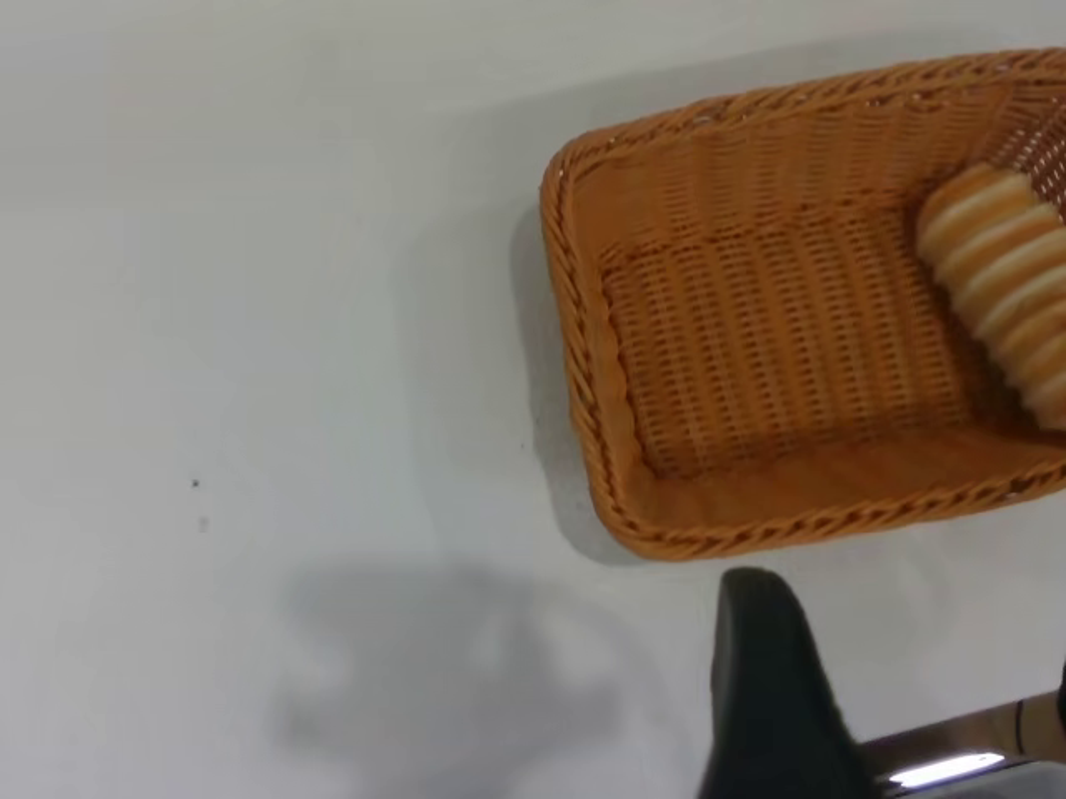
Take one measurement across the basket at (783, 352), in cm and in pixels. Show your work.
True span ~ 20.9 cm
Opposite edges: (794, 87), (866, 531)
Span in pixels = sqrt((866 - 794)**2 + (531 - 87)**2) = 450 px
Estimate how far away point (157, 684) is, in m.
0.503
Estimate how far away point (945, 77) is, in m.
0.486
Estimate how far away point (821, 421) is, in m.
0.534
